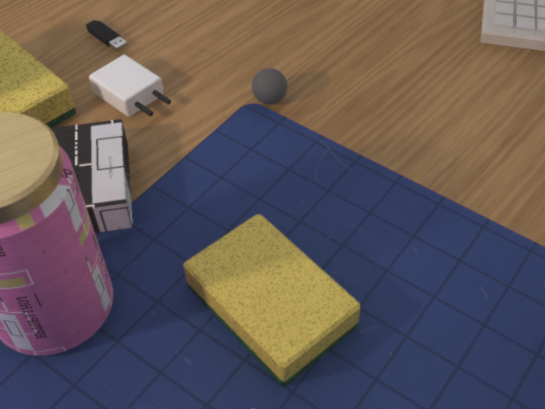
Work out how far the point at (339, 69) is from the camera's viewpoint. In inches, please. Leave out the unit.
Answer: 25.1
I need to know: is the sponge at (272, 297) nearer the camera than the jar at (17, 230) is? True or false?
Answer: False.
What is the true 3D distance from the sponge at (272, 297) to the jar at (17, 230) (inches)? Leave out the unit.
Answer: 6.2
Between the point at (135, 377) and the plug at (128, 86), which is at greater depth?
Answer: plug at (128, 86)
